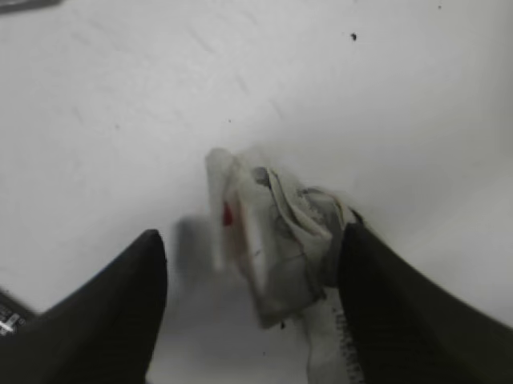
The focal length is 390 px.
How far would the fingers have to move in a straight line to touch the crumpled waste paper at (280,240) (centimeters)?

Around 1.1 cm to the crumpled waste paper at (280,240).

